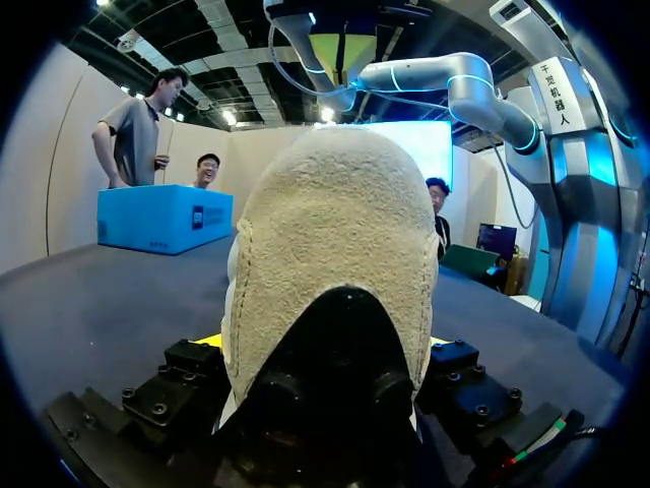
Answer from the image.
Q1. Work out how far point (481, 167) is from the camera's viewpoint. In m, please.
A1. Approximately 2.1 meters.

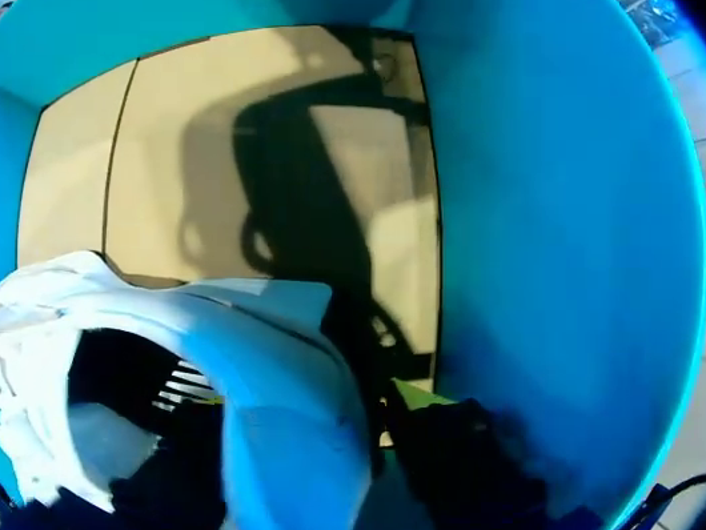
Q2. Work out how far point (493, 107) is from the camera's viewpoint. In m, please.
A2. Approximately 0.1 meters.

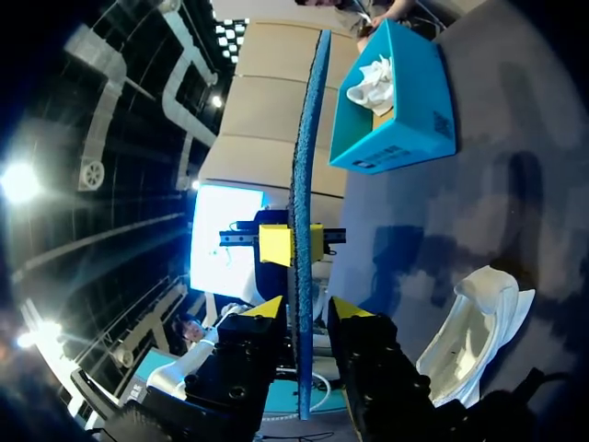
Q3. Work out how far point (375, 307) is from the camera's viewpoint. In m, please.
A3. Approximately 0.5 meters.

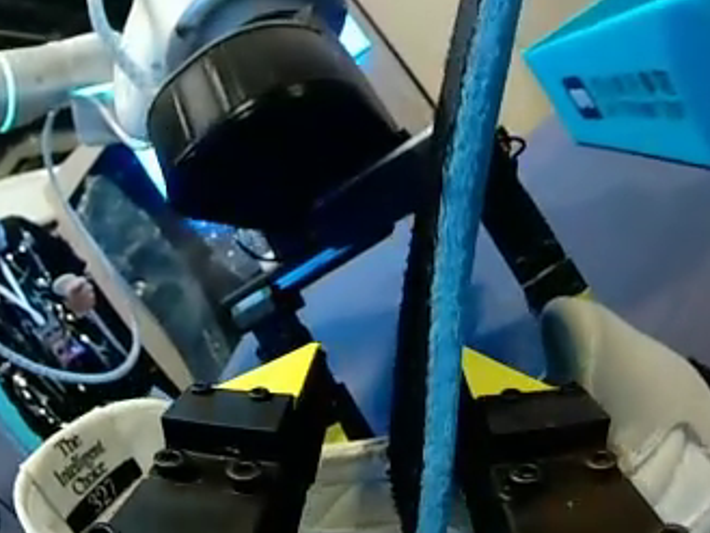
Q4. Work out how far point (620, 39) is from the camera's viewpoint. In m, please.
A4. Approximately 0.3 meters.

